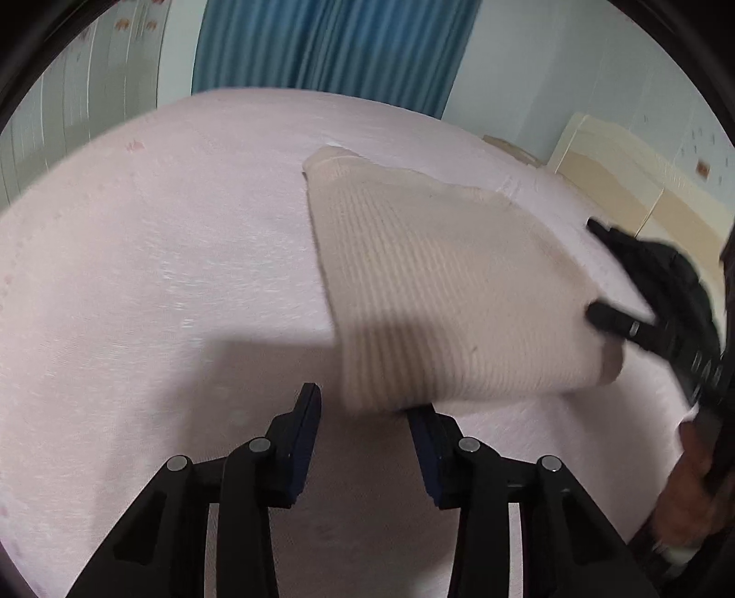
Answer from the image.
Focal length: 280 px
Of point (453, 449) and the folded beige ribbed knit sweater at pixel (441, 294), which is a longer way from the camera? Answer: the folded beige ribbed knit sweater at pixel (441, 294)
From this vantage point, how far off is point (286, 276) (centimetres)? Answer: 17.9 centimetres
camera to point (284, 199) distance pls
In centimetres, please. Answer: 24.8 centimetres
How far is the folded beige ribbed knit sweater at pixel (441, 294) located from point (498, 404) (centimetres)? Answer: 7.6 centimetres
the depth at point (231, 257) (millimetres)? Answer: 181 millimetres
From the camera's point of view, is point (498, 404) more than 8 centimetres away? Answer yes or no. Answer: yes
